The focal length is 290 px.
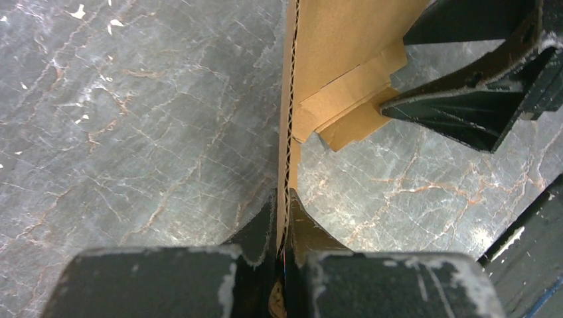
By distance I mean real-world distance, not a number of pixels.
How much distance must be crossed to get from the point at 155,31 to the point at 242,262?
22.4cm

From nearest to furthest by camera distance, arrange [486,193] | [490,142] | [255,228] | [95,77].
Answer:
[255,228] → [490,142] → [95,77] → [486,193]

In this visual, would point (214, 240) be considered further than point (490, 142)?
Yes

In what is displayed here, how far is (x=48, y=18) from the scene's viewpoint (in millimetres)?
199

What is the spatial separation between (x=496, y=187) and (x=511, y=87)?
0.505 ft

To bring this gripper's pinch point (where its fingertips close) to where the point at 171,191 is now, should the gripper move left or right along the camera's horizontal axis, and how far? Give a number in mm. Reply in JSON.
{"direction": "left", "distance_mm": 81}

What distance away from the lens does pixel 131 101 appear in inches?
8.09

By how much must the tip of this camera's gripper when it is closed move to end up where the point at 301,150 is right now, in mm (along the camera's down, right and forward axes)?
(-26, 14, 77)

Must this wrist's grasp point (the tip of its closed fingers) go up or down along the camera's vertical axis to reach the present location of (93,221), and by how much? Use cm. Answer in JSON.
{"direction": "down", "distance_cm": 2.4}

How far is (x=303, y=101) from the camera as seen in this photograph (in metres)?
0.222

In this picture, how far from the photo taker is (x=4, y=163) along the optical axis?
0.189 meters

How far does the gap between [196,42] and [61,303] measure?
0.716ft

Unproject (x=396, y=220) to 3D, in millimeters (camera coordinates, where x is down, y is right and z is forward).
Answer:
(51, 91, 237)

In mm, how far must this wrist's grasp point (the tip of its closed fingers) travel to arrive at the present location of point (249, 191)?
72

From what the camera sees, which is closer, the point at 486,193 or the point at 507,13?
the point at 507,13

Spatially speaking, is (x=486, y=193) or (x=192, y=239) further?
(x=486, y=193)

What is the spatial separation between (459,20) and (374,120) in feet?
0.310

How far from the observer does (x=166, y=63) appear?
212 mm

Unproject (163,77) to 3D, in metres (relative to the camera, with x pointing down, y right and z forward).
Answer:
(-0.061, -0.090, 0.211)

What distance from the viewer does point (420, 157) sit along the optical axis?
244 millimetres

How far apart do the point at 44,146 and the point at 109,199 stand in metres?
0.056

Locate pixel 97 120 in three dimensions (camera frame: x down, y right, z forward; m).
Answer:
(-0.028, -0.133, 0.201)

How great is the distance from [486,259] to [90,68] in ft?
1.160

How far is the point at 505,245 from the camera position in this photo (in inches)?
10.01

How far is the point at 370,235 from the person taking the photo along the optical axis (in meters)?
0.232

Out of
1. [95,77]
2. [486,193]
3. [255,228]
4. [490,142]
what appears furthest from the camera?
[486,193]

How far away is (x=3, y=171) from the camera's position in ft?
0.619
